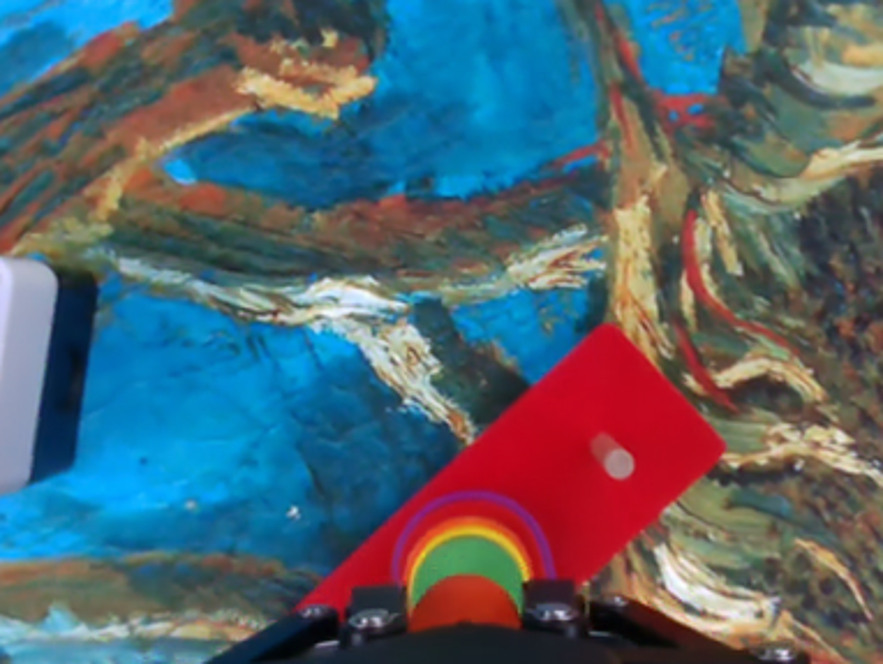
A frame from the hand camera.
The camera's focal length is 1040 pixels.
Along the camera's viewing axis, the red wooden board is 13.3 inches out.
